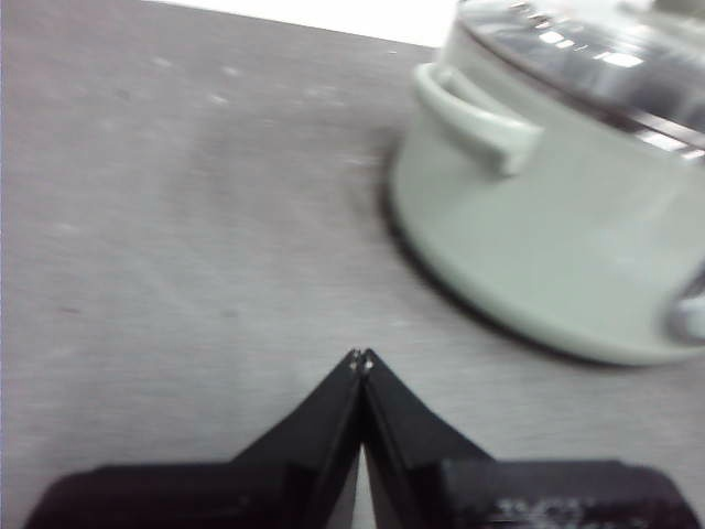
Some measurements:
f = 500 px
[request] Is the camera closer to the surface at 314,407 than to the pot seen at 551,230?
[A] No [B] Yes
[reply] [B]
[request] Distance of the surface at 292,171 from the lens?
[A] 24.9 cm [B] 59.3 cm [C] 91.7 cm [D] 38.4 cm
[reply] [D]
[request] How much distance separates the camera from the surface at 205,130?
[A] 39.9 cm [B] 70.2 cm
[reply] [A]
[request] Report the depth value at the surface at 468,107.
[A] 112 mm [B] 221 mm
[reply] [B]
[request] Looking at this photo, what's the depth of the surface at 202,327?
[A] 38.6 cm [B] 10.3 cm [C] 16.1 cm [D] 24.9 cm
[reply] [D]
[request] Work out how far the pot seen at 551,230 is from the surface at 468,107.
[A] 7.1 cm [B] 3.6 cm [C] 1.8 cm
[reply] [A]
